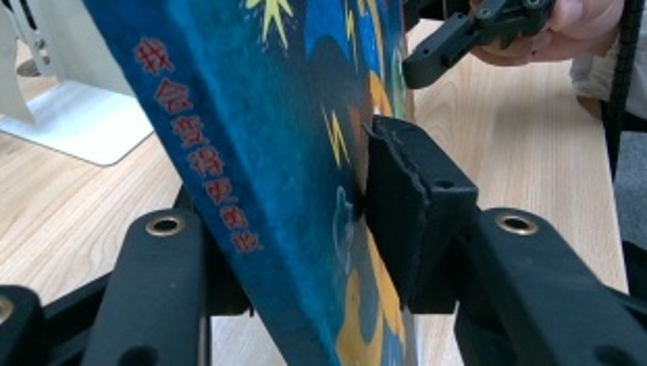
> depth from camera for the book at column 259, row 73
(in centimeters) Just the number.
6.2
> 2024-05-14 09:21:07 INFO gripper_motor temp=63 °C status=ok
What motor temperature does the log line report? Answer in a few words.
63 °C
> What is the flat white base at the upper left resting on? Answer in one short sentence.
The flat white base is resting on the wood-grained tabletop.
> Using depth, how far is the book at column 259, row 73 from the spot at pixel column 379, row 312? (in centimeters) Just the number.
8.1
> Give me the depth of the spot at pixel column 379, row 312. (in centimeters) Just the number.
12.2
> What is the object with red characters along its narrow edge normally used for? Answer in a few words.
Reading
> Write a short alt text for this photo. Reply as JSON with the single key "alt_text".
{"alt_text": "A black gripper holding a colorful blue book above a light wooden table"}
